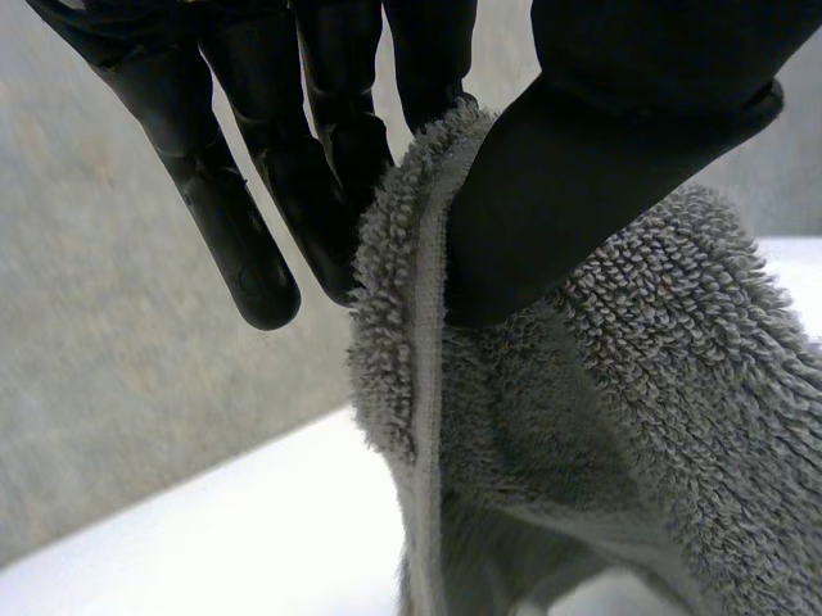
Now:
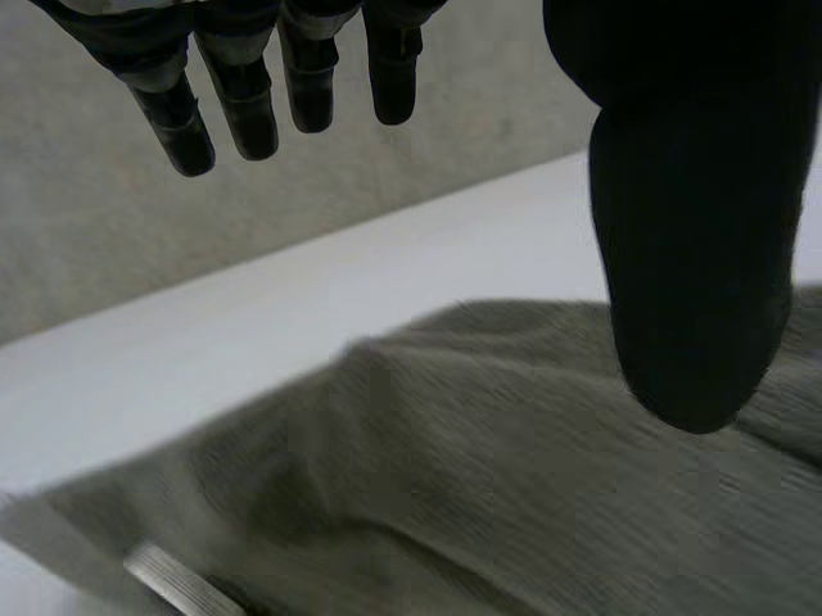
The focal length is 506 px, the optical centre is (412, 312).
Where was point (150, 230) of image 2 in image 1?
[161, 428]
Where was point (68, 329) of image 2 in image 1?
[75, 542]
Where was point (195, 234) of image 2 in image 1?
[206, 426]
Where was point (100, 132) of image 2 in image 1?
[115, 343]
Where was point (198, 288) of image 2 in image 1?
[208, 483]
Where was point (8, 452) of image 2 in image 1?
out of view
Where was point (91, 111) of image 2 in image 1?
[107, 325]
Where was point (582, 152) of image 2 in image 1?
hidden
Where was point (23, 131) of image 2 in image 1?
[44, 352]
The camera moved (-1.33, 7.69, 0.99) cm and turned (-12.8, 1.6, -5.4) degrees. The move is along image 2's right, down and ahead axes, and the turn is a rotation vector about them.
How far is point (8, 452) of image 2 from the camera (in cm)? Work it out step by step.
Match in image 1: out of view, so can't triangulate
Depth ≈ 39.2 cm
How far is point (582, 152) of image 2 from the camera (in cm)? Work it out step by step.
Match in image 1: hidden, so can't triangulate
Depth ≈ 82.8 cm
